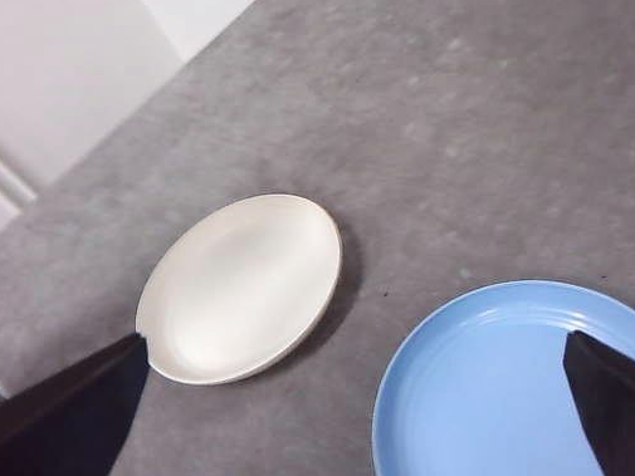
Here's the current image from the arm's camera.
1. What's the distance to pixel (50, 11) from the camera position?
1246 mm
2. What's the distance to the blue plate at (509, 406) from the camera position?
372 mm
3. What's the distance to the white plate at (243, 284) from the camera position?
540 mm
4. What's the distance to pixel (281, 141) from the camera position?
660 mm
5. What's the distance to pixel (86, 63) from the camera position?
1336 mm
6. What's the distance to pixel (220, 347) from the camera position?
502 mm
